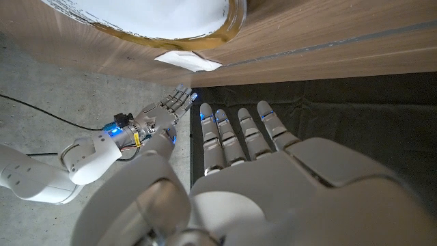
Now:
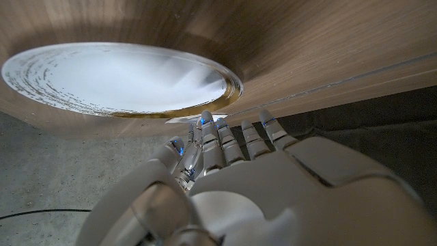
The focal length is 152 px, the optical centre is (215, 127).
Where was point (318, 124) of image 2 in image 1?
[307, 94]
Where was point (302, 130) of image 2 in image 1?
[291, 97]
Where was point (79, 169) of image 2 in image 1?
[56, 98]
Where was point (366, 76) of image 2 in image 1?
[370, 39]
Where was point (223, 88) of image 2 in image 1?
[224, 14]
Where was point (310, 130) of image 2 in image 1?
[298, 99]
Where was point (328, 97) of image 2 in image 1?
[325, 63]
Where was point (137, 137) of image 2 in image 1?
[122, 76]
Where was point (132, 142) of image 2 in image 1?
[116, 81]
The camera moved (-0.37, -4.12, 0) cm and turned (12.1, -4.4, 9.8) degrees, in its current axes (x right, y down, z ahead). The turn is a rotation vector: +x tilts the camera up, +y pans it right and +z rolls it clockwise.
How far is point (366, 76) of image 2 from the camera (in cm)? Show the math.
In image 1: (370, 39)
Lens distortion: small, but non-square pixels can throw off triangulation
Depth ≈ 24.6 cm
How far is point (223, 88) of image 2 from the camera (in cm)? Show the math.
In image 1: (224, 14)
Lens distortion: small, but non-square pixels can throw off triangulation
Depth ≈ 22.9 cm
